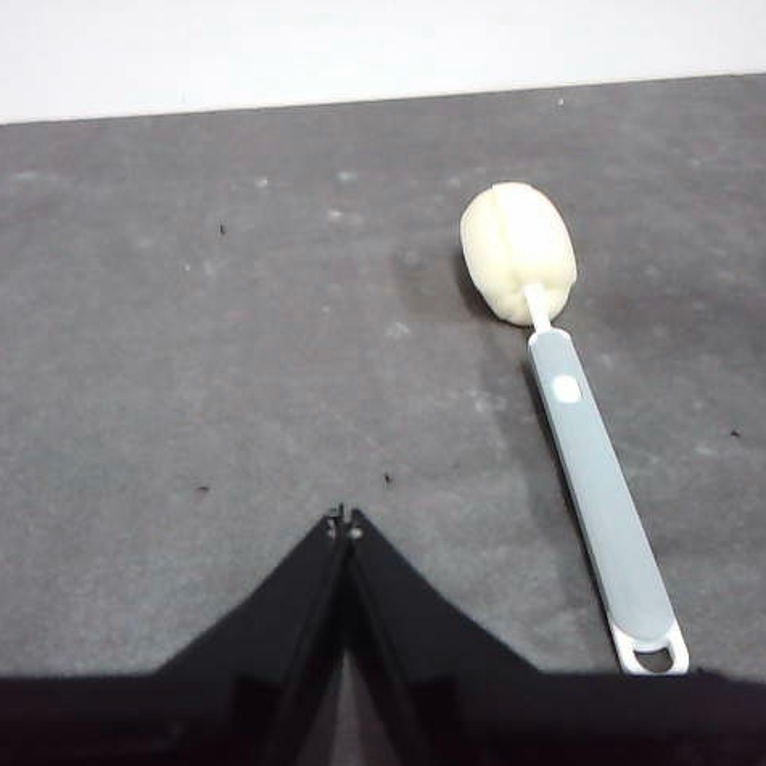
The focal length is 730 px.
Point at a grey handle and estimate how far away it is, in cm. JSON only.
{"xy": [644, 626], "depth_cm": 22.3}
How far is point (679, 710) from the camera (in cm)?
5.4
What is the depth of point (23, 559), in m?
0.264
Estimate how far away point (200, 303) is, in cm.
40.9
